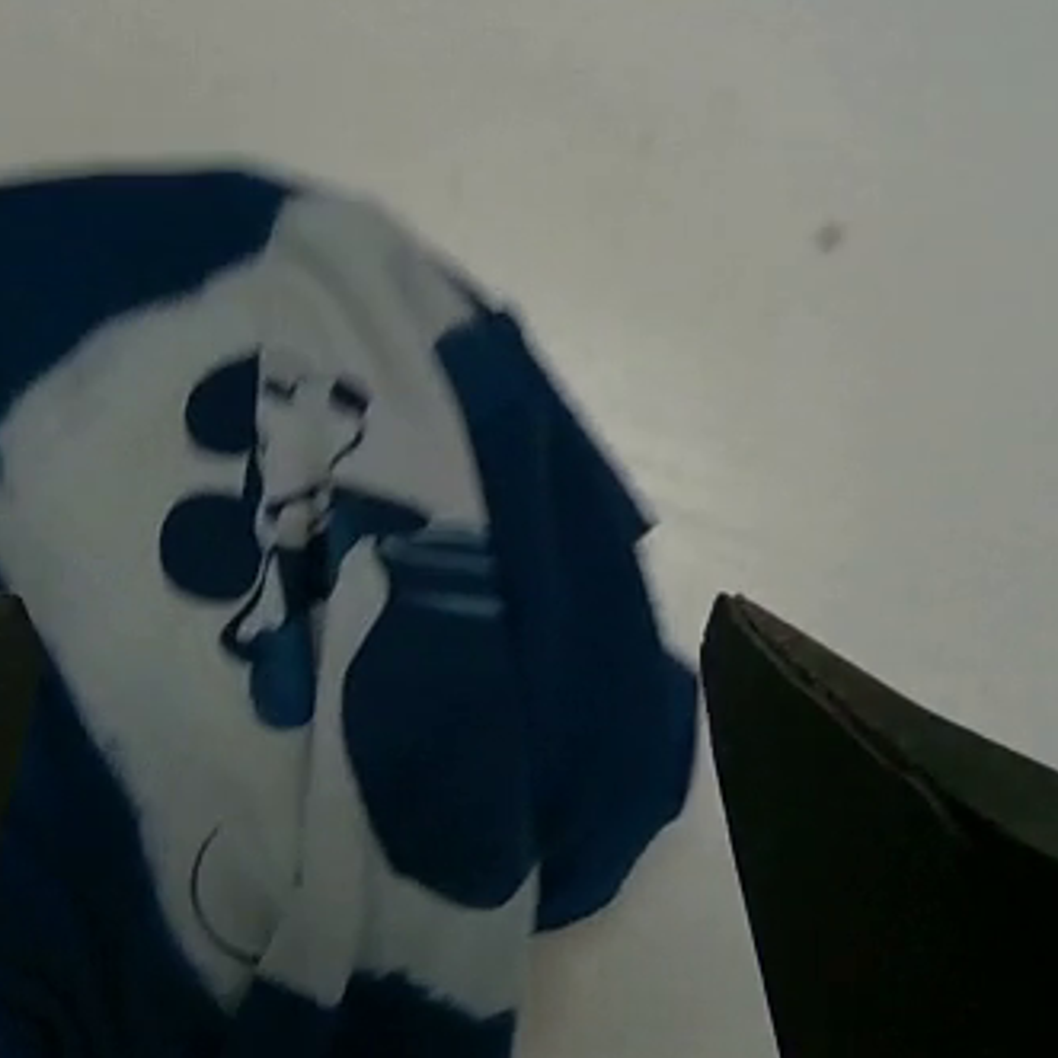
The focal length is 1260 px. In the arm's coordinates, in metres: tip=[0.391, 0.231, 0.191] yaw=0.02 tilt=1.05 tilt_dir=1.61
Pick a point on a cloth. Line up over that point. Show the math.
Cloth: at (365, 727)
Going straight down, the gripper lands at: (410, 653)
Error right in the picture ≈ -0.008 m
Error up in the picture ≈ -0.014 m
Picture right, in the arm's axes = (cos(yaw), sin(yaw)) = (cos(0.02), sin(0.02)) = (1.000, 0.020)
Picture up, in the arm's axes = (-sin(yaw), cos(yaw)) = (-0.020, 1.000)
Move = error right × picture right + error up × picture up = -0.008 × (1.000, 0.020) + (-0.014) × (-0.020, 1.000) = (-0.008, -0.014) m
Target = tip + move = (0.391, 0.231) + (-0.008, -0.014) = (0.383, 0.217) m
Length of the move = √((-0.008)² + (-0.014)²) = 0.016 m
Lined up already (within 0.02 m)? 0.016 < 0.02, so yes
